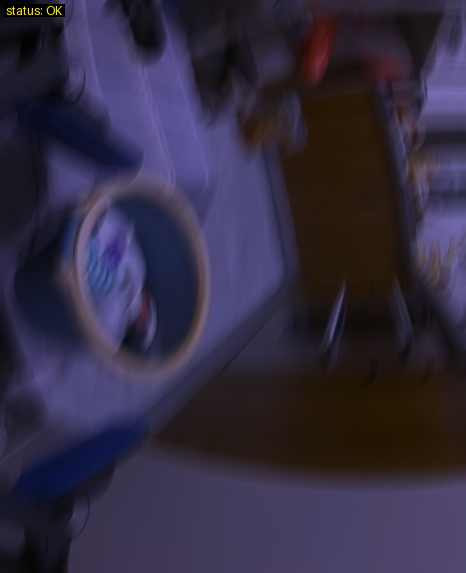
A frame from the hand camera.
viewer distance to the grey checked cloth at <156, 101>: 45.5 cm
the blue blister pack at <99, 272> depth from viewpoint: 38.2 cm
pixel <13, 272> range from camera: 41.5 cm
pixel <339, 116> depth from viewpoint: 141.1 cm
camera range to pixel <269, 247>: 163.4 cm
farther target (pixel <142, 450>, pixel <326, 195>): pixel <326, 195>
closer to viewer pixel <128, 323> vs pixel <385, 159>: pixel <128, 323>
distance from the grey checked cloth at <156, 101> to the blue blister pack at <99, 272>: 32.1 cm
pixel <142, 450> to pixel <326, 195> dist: 155.5 cm
